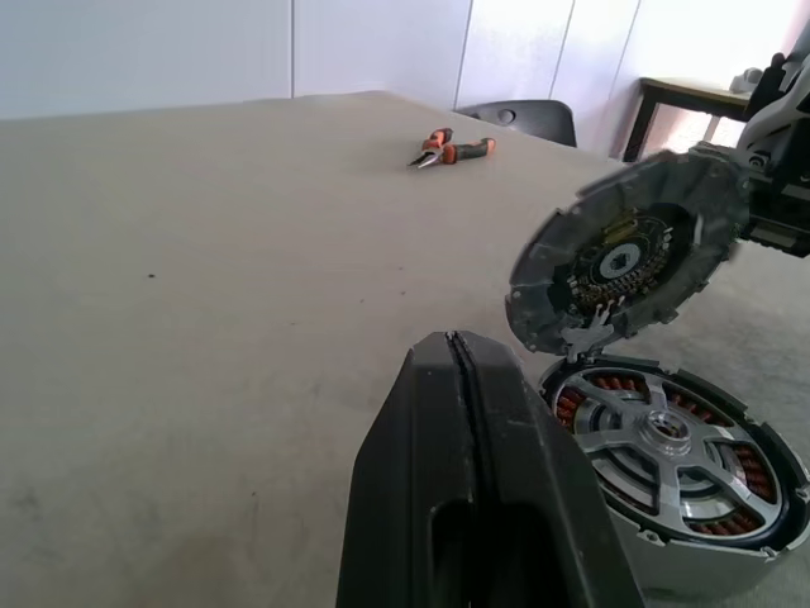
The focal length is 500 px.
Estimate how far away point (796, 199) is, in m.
0.208
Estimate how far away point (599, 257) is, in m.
0.173
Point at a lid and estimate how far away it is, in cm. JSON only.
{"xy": [609, 269], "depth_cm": 17.8}
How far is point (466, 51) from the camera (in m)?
0.970
